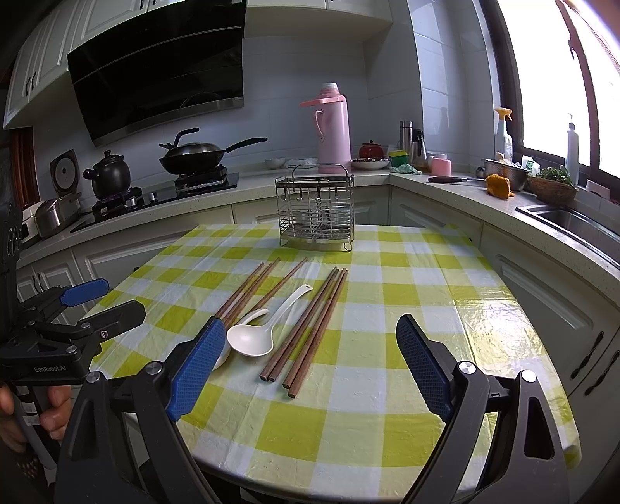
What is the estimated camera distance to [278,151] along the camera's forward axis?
49.13 inches

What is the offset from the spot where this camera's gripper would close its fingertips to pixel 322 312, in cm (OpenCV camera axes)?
(1.4, 4.1, 19.6)

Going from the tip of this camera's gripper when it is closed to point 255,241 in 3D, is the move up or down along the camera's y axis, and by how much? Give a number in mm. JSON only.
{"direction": "up", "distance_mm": 72}

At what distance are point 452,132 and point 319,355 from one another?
118.0cm

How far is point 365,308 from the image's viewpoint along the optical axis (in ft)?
1.09

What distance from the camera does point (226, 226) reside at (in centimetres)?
70.2

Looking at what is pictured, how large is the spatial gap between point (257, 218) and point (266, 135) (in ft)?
2.17

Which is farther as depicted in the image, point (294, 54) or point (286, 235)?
point (294, 54)

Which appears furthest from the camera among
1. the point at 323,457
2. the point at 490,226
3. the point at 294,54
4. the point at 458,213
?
the point at 294,54

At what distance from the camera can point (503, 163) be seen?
25.29 inches

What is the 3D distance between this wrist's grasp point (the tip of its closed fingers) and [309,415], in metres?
0.13

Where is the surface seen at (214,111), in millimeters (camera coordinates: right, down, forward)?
(-506, -752, 1002)

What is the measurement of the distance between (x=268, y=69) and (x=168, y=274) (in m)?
1.21

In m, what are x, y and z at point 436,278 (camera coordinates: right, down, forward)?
(0.221, 0.039, 0.382)

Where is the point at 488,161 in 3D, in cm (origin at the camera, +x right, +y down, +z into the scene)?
(67.5, -36.3, 67.6)

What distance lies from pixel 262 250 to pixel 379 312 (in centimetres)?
30.6

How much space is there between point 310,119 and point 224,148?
511mm

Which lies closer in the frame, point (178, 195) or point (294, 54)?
point (178, 195)

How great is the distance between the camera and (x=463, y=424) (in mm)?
46

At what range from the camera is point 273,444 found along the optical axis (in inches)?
6.51

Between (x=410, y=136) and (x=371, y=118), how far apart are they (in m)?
0.47

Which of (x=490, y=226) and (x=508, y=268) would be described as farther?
(x=490, y=226)

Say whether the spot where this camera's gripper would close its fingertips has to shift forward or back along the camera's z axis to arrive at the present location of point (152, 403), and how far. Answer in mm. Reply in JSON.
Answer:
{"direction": "back", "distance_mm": 76}

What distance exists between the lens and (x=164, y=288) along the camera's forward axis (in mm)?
404

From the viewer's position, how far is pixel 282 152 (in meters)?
1.25

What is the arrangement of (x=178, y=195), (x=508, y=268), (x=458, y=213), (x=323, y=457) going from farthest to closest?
1. (x=178, y=195)
2. (x=458, y=213)
3. (x=508, y=268)
4. (x=323, y=457)

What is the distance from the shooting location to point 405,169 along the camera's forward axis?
0.83 meters
